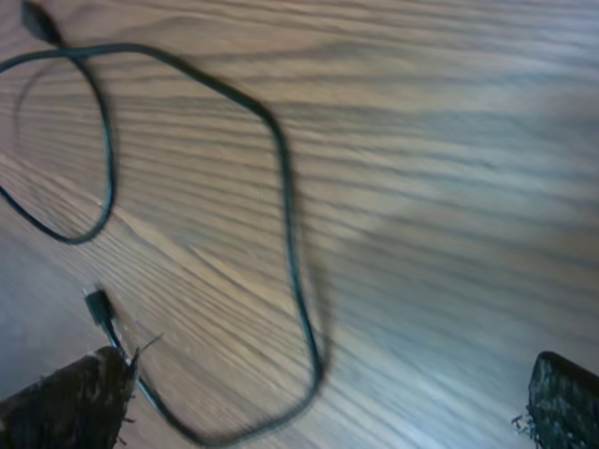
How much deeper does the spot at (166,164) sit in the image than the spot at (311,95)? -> 6.3 centimeters
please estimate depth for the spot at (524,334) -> 14.2 centimeters
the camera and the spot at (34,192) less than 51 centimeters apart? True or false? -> true
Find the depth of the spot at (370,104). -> 16.2 centimeters
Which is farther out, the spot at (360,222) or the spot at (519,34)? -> the spot at (360,222)
